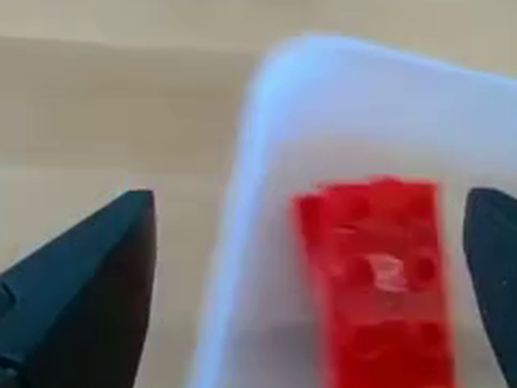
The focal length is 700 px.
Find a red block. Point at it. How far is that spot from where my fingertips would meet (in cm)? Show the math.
Where the fingertips would meet: pixel (331, 229), depth ≈ 10.9 cm
Red block: pixel (363, 221), depth ≈ 18.4 cm
Ahead = object depth − fingertip depth = 18.4 − 10.9 = 7.5 cm
Right of the fingertips ≈ 1.6 cm
Down from the fingertips ≈ 1.1 cm
Total distance = √(ahead² + right² + down²) = √(7.5² + 1.6² + 1.1²) = 7.7 cm
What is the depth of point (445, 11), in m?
0.25
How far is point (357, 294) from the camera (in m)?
0.18
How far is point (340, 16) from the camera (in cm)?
25.1
